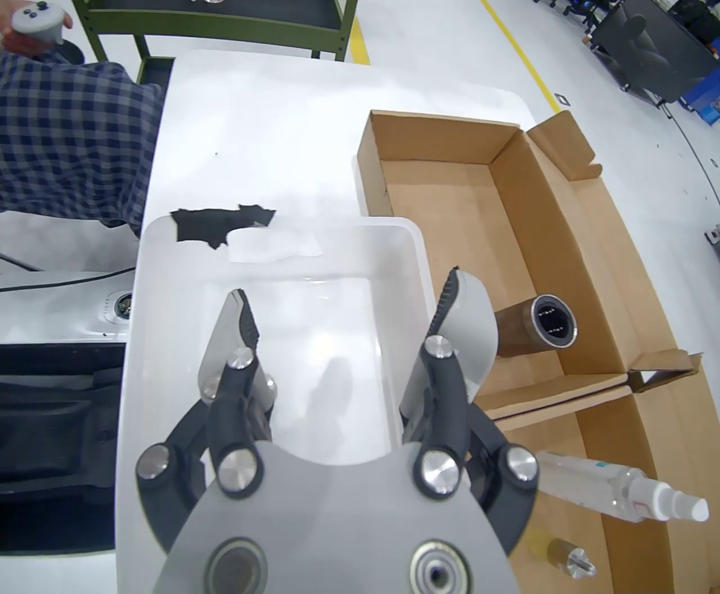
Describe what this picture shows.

A robot gripper is held over an empty white plastic bin on a table, next to cardboard boxes holding a few objects, with a person in a checked shirt nearby.

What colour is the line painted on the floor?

The line on the floor is yellow.

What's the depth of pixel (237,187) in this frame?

12.2 inches.

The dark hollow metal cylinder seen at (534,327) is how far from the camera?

9.3 inches.

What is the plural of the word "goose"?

Geese

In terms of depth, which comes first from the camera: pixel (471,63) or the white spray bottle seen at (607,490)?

The white spray bottle seen at (607,490).

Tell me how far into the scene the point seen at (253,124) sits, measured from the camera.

13.6 inches.

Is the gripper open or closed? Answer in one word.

Open

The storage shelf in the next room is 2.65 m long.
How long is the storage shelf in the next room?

2.65 m

